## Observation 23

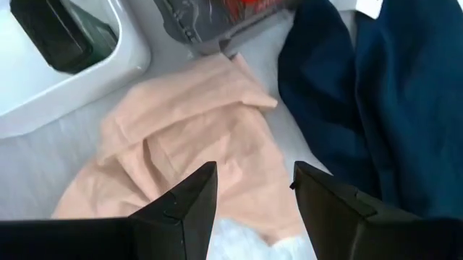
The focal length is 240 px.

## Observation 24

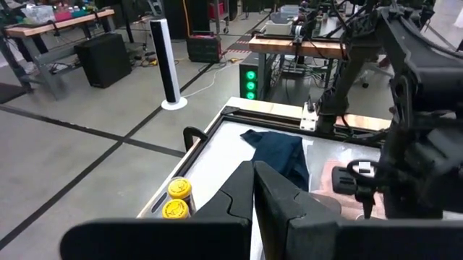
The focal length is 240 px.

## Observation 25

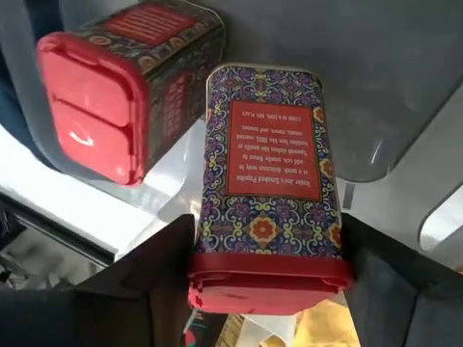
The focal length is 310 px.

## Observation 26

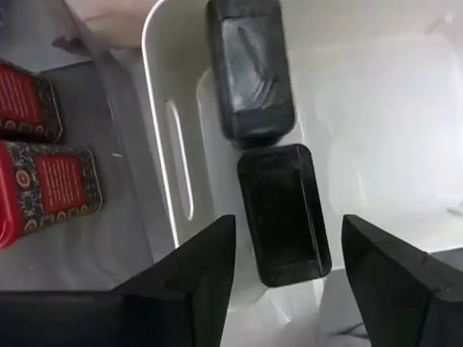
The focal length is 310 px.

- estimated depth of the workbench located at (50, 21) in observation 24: 283.9 centimeters.
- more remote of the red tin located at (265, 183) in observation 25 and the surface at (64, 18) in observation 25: The surface at (64, 18) in observation 25.
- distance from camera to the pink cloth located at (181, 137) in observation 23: 22.0 centimeters.
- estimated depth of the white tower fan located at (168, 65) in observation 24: 250.8 centimeters.
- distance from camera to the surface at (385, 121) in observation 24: 85.4 centimeters.
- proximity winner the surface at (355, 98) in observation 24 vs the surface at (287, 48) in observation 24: The surface at (287, 48) in observation 24.
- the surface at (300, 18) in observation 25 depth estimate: 15.0 centimeters.
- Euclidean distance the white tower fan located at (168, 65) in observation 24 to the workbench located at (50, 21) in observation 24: 170.3 centimeters.
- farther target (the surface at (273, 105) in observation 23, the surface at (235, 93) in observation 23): The surface at (273, 105) in observation 23.
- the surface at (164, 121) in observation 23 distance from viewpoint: 20.0 centimeters.
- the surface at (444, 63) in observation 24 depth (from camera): 28.0 centimeters.
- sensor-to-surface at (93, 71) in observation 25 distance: 11.7 centimeters.
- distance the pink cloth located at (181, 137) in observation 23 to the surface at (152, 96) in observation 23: 4.5 centimeters.
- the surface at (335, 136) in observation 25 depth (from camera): 18.2 centimeters.
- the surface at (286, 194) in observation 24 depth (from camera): 7.1 centimeters.
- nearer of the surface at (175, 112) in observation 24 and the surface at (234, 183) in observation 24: The surface at (234, 183) in observation 24.
